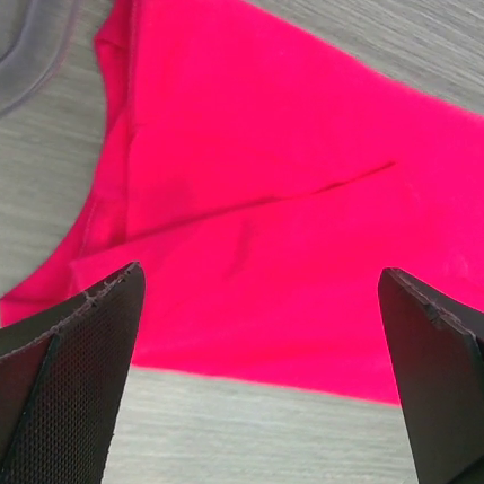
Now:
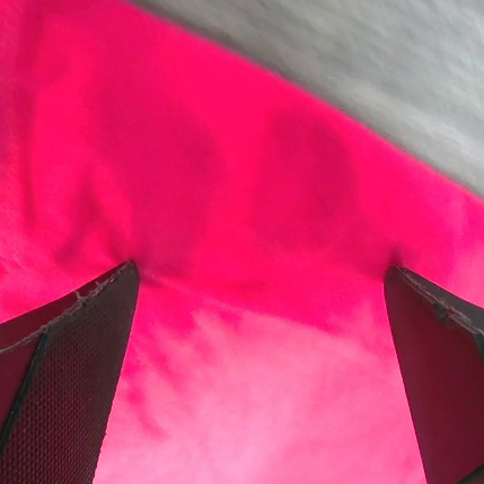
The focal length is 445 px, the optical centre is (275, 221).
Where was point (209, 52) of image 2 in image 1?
[228, 6]
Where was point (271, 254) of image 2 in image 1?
[276, 121]
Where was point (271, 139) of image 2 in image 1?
[266, 51]
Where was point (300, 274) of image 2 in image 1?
[295, 135]
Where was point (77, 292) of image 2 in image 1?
on the gripper
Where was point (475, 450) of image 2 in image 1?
on the gripper
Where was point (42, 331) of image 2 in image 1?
on the gripper
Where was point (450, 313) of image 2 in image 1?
on the gripper
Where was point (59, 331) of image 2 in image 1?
on the gripper
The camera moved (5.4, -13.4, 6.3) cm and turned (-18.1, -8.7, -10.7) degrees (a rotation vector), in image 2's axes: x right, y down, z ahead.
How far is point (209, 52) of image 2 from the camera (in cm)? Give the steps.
Match in image 1: (228, 6)
Lens distortion: small
With the camera's turn undone = (228, 6) rotated by (18.1, 8.7, 10.7) degrees = (359, -207)
Disparity in y = -207 − 52 = -259 px
Pixels from centre = -207 − 221 = -428 px
Depth = (focal length × move down − pixels from centre × move ahead) / disparity = (445 × (-13.4) − (-428) × 6.3) / (-259) = (-5963 − (-2696.4)) / (-259) = -3266.6 / (-259) = 12.6 cm
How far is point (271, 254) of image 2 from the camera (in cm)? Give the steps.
Match in image 1: (276, 121)
Lens distortion: small
With the camera's turn undone = (276, 121) rotated by (18.1, 8.7, 10.7) degrees = (385, -37)
Disparity in y = -37 − 254 = -291 px
Pixels from centre = -37 − 221 = -258 px
Depth = (focal length × move down − pixels from centre × move ahead) / disparity = (445 × (-13.4) − (-258) × 6.3) / (-291) = (-5963 − (-1625.4)) / (-291) = -4337.6 / (-291) = 14.9 cm
